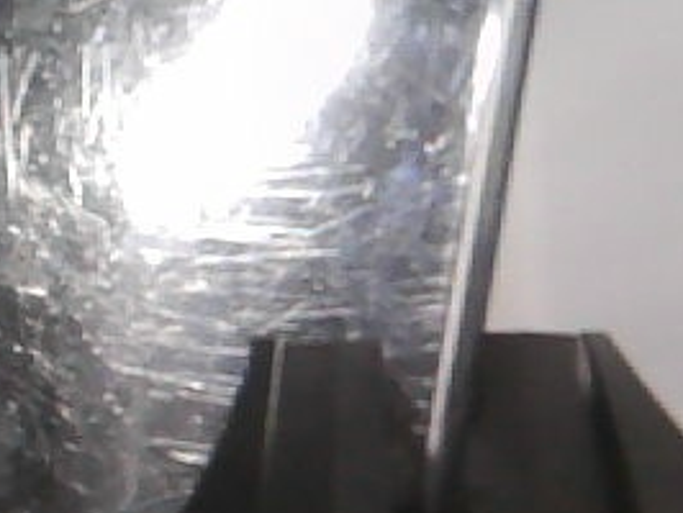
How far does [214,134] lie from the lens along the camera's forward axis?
15.2 cm

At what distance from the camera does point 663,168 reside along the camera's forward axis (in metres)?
0.983

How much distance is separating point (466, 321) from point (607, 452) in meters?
0.018

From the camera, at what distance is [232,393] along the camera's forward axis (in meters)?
0.177

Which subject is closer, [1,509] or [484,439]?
[484,439]

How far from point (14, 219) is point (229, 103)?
0.030 meters

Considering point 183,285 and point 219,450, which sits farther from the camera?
point 183,285

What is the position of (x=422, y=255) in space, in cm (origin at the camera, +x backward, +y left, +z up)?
(-14.6, -0.9, 0.0)

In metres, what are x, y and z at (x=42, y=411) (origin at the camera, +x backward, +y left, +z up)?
(-0.166, 0.037, -0.019)

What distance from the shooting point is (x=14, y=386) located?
0.165 metres

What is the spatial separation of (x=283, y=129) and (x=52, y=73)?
1.14 inches

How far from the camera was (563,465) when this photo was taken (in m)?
0.095

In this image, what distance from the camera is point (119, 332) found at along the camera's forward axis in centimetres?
16.0

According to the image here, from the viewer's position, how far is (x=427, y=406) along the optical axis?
101mm

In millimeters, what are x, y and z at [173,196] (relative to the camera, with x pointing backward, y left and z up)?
(-153, 20, 7)

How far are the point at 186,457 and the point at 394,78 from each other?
0.187 ft

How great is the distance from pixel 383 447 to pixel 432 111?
59mm

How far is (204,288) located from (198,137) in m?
0.018

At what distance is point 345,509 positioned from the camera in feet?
0.296

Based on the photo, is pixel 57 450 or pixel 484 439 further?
pixel 57 450

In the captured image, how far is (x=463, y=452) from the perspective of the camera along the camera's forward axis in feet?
0.318
